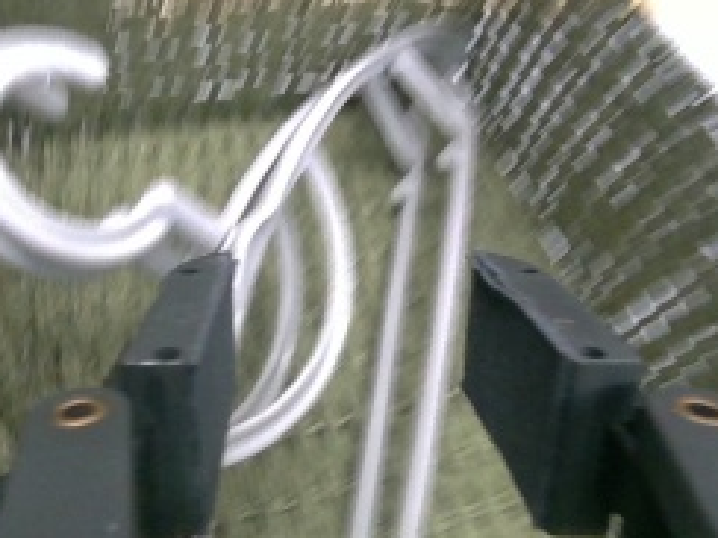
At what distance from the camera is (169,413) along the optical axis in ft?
0.239

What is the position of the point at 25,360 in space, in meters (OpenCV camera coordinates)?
(-0.129, 0.035, 0.235)

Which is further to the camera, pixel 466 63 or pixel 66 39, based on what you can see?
pixel 466 63

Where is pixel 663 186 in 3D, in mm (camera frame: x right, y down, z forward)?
(119, -32, 260)

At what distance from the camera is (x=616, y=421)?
0.251 feet

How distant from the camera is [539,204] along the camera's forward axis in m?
0.328

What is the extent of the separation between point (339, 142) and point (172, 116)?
0.087 metres

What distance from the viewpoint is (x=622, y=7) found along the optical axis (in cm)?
26.4

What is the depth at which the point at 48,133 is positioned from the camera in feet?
0.960

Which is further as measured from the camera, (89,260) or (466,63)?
(466,63)

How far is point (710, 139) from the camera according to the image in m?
0.239

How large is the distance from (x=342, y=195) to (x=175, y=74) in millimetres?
101

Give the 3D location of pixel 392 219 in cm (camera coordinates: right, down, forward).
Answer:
(1.6, -2.5, 31.5)

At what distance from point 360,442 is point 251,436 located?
5.8cm

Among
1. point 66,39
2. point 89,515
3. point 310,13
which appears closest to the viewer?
point 89,515

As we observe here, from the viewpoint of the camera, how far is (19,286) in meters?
0.249

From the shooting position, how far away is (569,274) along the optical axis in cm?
31.5

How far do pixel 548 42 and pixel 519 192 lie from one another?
0.076 meters

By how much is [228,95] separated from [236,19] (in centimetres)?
4.3

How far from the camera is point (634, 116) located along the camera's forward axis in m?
0.267

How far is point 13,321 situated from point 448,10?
0.258 metres

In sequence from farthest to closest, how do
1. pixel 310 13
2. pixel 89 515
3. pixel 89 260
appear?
1. pixel 310 13
2. pixel 89 260
3. pixel 89 515

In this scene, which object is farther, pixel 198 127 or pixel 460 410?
pixel 198 127
